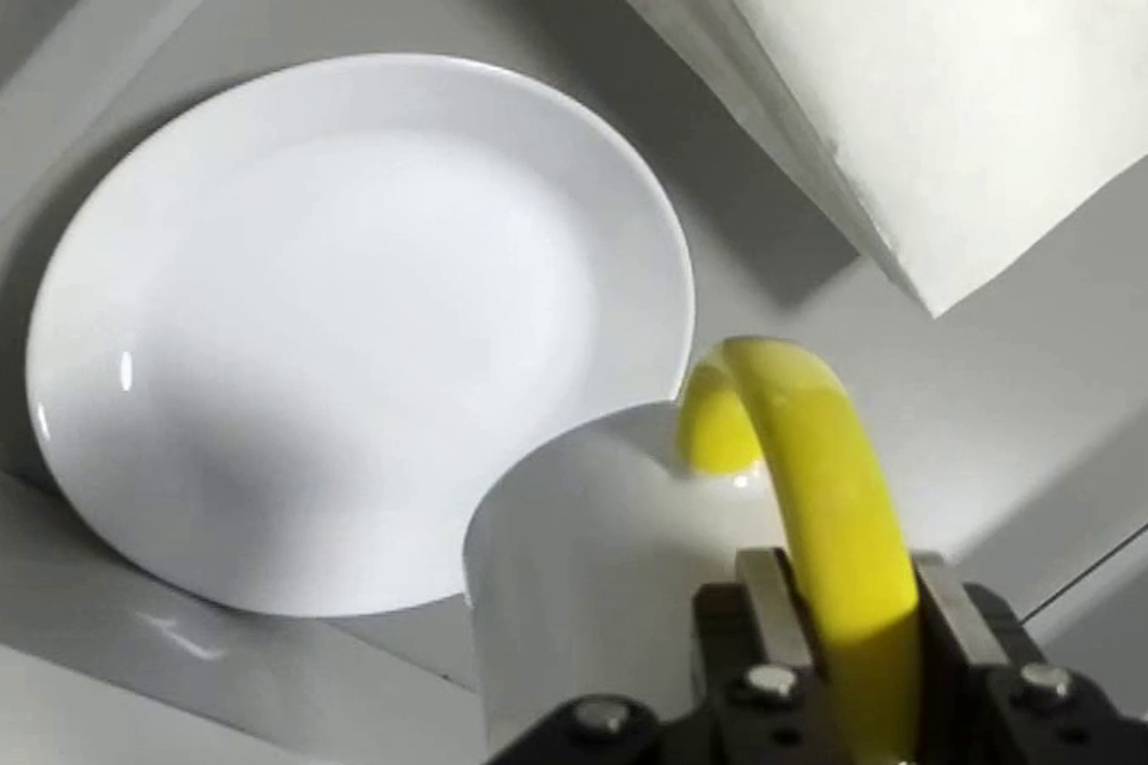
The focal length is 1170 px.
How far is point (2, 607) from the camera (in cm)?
28.5
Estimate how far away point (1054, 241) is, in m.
0.427
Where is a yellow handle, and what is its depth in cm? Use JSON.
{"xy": [767, 408], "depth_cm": 16.5}
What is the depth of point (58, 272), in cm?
28.4
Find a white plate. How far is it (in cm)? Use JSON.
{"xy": [373, 289], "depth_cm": 33.4}
